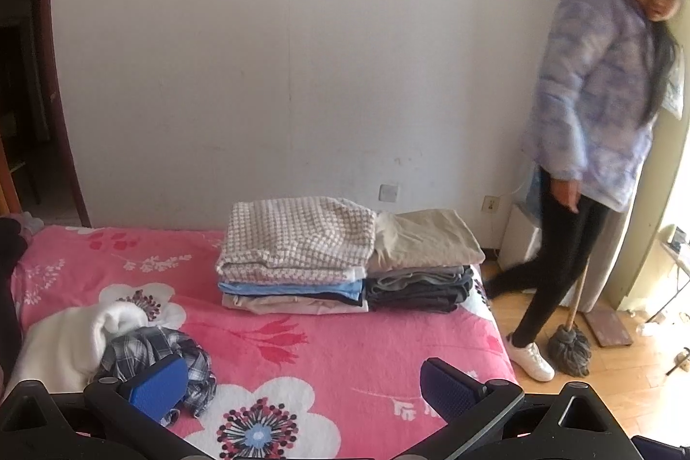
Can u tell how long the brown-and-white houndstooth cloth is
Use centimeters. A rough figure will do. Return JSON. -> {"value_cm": 28}
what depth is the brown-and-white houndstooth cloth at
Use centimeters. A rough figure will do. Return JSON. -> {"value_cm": 64}
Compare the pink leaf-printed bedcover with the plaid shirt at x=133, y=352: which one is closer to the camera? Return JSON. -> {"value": "plaid shirt"}
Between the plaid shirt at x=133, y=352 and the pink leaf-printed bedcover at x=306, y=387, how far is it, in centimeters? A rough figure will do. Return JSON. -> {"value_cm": 27}
